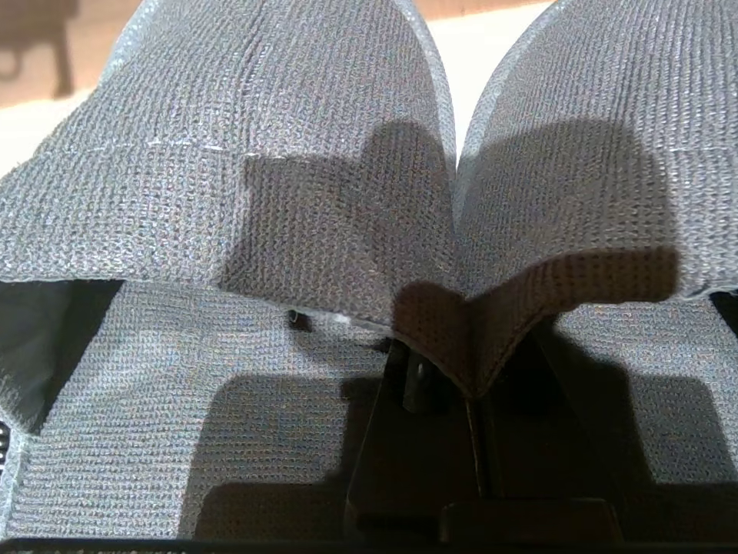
- For this image, determine the depth of point (74,50). In cm, please. Round it.
- 56 cm
- Say the depth of point (59,42). In cm, please. Round it.
- 56 cm
- Could you estimate how far point (68,58) is from the camera in cm? Round it.
- 56 cm
- What is the depth value of point (69,98) in cm? Round it.
- 56 cm
- If I'm looking through this camera, how far away is point (34,105) in cm? Round it.
- 57 cm
- how about point (99,41), is it farther than 100 cm from the camera
Yes or no?
- No
